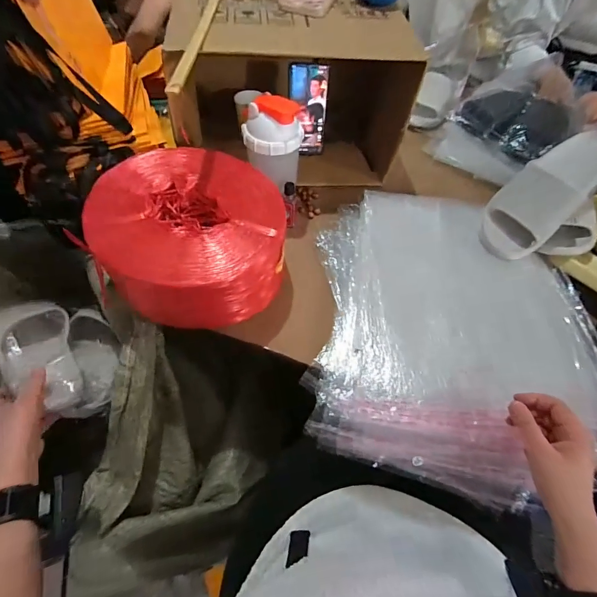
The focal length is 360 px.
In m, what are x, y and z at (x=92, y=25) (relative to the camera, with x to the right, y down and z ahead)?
(-0.400, -0.529, 0.702)

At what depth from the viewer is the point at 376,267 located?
594 mm

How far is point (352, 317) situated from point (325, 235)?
188 mm

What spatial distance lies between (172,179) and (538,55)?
1.312m

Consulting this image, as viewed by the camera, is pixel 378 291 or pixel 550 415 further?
pixel 378 291

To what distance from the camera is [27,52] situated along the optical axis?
0.521 metres

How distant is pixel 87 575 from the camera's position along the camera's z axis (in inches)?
19.67

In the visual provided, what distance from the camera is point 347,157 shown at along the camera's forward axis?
2.616ft

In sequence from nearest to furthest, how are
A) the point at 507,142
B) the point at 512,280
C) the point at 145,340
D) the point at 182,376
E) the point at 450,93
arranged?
the point at 145,340 < the point at 512,280 < the point at 182,376 < the point at 507,142 < the point at 450,93

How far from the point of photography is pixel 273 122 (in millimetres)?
569

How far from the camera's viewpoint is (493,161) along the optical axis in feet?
2.577

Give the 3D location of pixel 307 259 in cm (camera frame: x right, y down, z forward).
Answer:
(1.6, -6.8, 62.7)

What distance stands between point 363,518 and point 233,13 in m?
0.809

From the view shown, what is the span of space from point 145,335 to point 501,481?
0.535 m

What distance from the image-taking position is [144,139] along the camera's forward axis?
25.03 inches

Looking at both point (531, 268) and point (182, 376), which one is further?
point (182, 376)

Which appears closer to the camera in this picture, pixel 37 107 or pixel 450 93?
pixel 37 107

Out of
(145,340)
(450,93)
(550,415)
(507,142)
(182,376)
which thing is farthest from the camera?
(450,93)

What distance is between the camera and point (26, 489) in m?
0.409

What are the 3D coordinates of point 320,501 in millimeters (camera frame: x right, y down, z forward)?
(31, 289, 513)

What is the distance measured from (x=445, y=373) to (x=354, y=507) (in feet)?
0.744

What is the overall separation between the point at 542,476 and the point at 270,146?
56.2 cm

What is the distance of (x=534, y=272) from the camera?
623 mm
